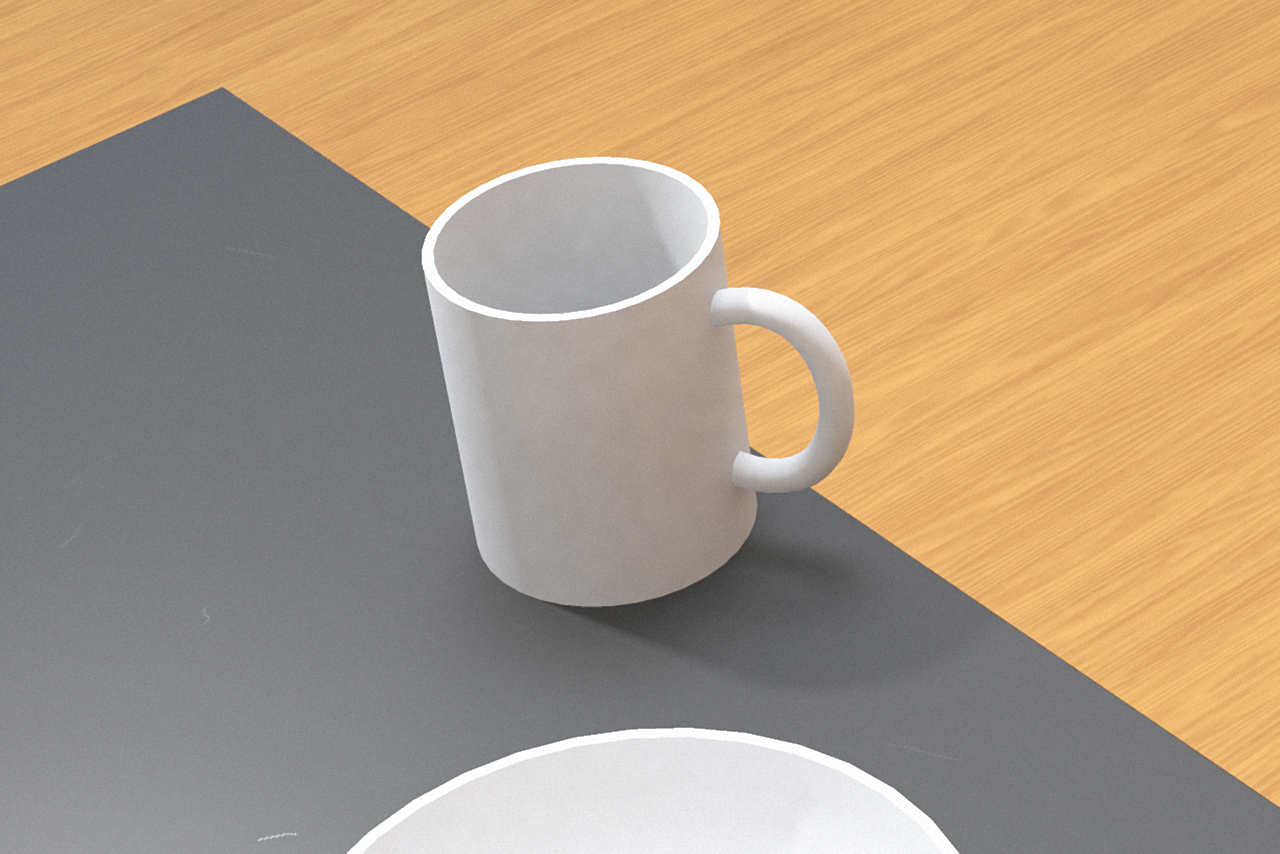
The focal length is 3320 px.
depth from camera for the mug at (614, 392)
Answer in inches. Around 35.2 in
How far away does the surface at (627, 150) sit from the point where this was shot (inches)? Around 97.9 in
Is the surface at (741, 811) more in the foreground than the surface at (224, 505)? Yes
